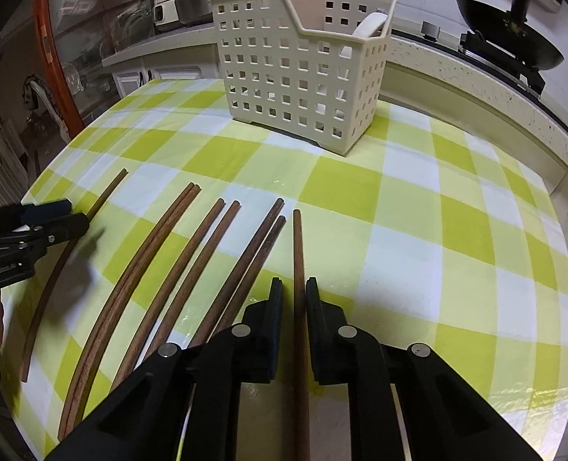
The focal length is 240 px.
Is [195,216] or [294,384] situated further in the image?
[195,216]

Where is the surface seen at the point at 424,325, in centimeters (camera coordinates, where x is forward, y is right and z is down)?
(11.4, 8.3, 5.7)

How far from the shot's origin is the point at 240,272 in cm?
13.9

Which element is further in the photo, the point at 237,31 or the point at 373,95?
the point at 373,95

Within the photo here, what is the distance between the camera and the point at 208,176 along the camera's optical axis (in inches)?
7.53

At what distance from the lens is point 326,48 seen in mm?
130

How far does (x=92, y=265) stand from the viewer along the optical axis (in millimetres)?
144

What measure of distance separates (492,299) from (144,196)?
0.963ft

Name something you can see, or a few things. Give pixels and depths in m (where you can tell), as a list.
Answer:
- white utensil handle (368, 28)
- cream perforated basket (299, 75): 0.159 m

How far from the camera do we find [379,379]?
2.01 inches

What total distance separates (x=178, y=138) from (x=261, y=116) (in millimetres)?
98

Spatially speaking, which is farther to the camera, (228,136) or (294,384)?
(228,136)

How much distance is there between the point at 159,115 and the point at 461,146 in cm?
41.1

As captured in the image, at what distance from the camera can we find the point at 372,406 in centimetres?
4.3

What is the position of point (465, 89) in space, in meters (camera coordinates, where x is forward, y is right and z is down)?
(0.203, 0.240, -0.190)

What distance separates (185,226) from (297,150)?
0.389 feet

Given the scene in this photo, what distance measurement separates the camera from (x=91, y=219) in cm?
17.1

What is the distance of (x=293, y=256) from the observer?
0.478 ft
